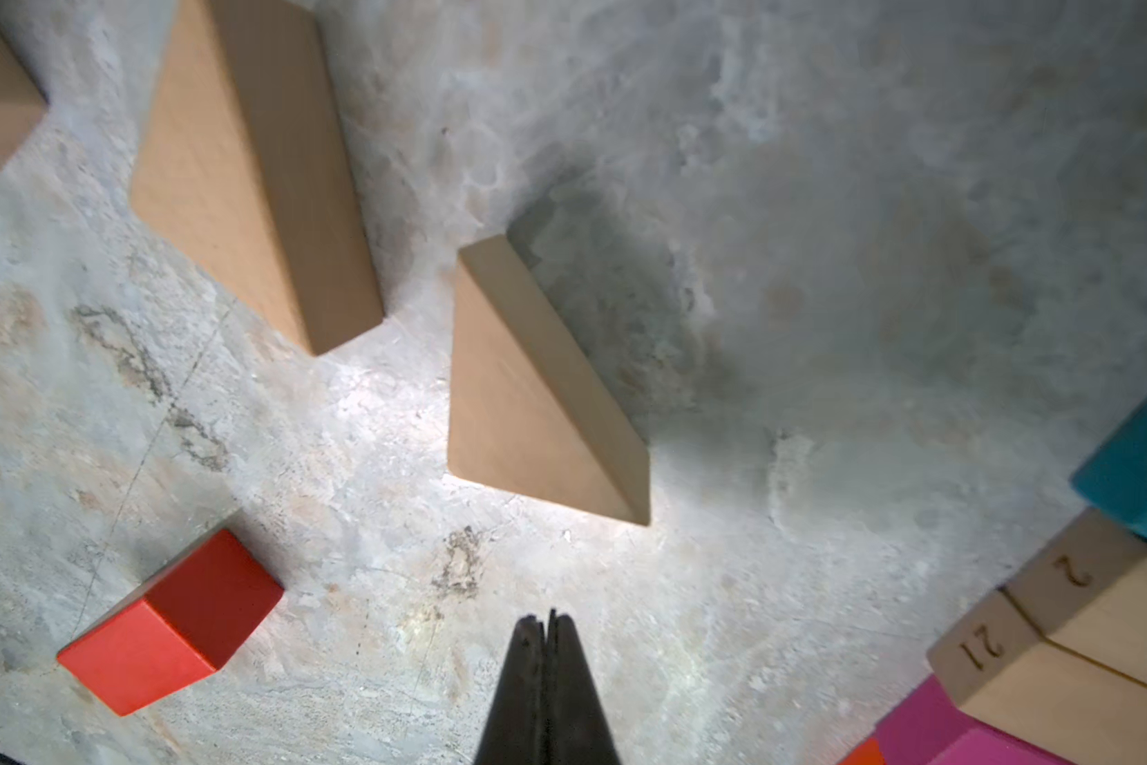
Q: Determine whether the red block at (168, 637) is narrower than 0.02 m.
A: No.
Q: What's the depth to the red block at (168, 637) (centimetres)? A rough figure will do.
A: 13 cm.
